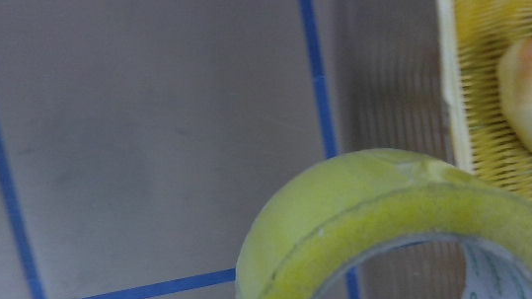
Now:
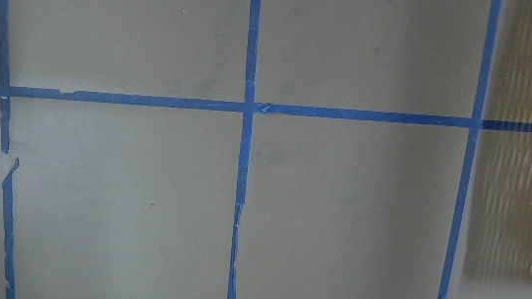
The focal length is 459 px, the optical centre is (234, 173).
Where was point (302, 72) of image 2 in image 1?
[158, 239]
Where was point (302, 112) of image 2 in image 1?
[173, 288]
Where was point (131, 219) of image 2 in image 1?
out of view
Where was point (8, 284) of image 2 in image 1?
out of view
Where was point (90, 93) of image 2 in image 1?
out of view
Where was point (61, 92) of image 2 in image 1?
out of view
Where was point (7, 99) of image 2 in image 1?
out of view
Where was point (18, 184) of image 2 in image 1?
out of view
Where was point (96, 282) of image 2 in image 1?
out of view
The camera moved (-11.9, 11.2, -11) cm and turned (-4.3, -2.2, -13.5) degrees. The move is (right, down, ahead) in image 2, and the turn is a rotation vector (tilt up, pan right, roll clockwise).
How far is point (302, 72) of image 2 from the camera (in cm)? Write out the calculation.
In image 1: (158, 239)
Lens distortion: small
Without the rotation = (158, 239) rotated by (4.3, 2.2, 13.5) degrees = (167, 187)
Parallax in x = 167 - 302 = -135 px
Pixels from centre = 167 - 234 = -67 px
Depth = (focal length * move right - pixels from centre * move ahead) / parallax = (459 * (-11.9) - (-67) * (-11)) / (-135) = (-5462.1 - 737) / (-135) = -6199.1 / (-135) = 45.9 cm
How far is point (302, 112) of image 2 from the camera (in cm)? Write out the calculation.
In image 1: (173, 288)
Lens distortion: small
Without the rotation = (173, 288) rotated by (4.3, 2.2, 13.5) degrees = (171, 237)
Parallax in x = 171 - 302 = -131 px
Pixels from centre = 171 - 234 = -63 px
Depth = (focal length * move right - pixels from centre * move ahead) / parallax = (459 * (-11.9) - (-63) * (-11)) / (-131) = (-5462.1 - 693) / (-131) = -6155.1 / (-131) = 47.0 cm
